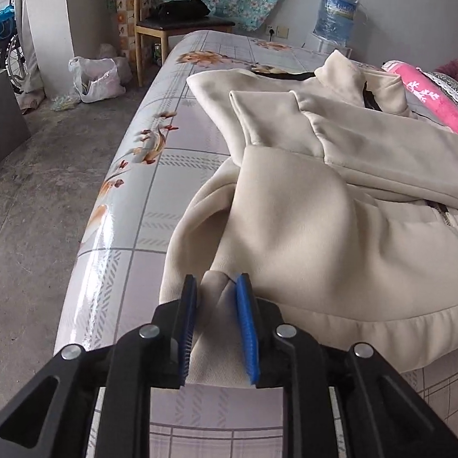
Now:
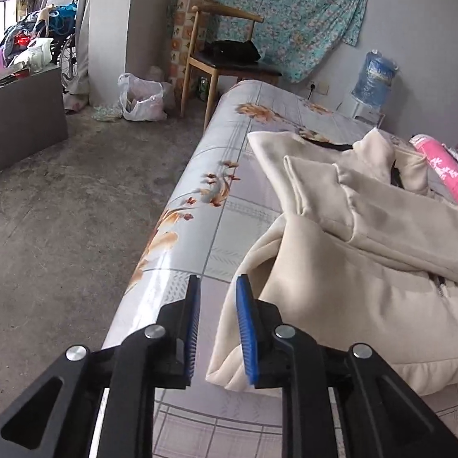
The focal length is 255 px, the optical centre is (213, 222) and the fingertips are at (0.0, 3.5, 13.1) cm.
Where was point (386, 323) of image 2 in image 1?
[389, 265]
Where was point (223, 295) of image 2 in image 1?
[160, 268]
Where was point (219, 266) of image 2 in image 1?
[153, 234]
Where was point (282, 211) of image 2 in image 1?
[229, 153]
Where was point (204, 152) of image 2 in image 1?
[142, 109]
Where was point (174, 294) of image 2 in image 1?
[104, 279]
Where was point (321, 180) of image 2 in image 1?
[276, 111]
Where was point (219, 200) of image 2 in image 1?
[153, 156]
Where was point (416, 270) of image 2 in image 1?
[412, 200]
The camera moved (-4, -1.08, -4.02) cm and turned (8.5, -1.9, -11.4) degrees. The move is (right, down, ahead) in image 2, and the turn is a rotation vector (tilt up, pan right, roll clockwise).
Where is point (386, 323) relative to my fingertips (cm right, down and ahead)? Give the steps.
In image 1: (389, 265)
Lens distortion: too large to triangulate
Estimated depth ≈ 16.9 cm
Right of the camera ≈ 15.0 cm
Down from the camera ≈ 8.6 cm
Offset = (right, down, depth) − fingertips = (15.0, 8.6, 16.9) − (0.0, 3.5, 13.1) = (15.0, 5.1, 3.8) cm
Would closing now pinch that exact spot? no
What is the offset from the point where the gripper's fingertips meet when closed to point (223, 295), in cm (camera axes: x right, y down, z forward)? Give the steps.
In image 1: (160, 268)
Lens distortion: small
With the camera's turn undone = (160, 268) rotated by (-8.5, 1.9, 11.4) degrees = (155, 297)
Parallax in x = 155 − 223 = -68 px
Pixels from centre = 155 − 213 = -58 px
Depth = (focal length × move right − pixels from centre × move ahead) / parallax = (255 × (-4) − (-58) × (-4.02)) / (-68) = (-1020 − 233.16) / (-68) = -1253.16 / (-68) = 18.4 cm
Right of the camera = (x − centre x) × depth / focal length = (223 − 213) × 18.4 / 255 = 0.7 cm
Down from the camera = (y − centre y) × depth / focal length = (295 − 222) × 18.4 / 255 = 5.3 cm
Offset = (right, down, depth) − fingertips = (0.7, 5.3, 18.4) − (0.0, 3.5, 13.1) = (0.7, 1.8, 5.3) cm
Would closing now pinch that exact spot? no
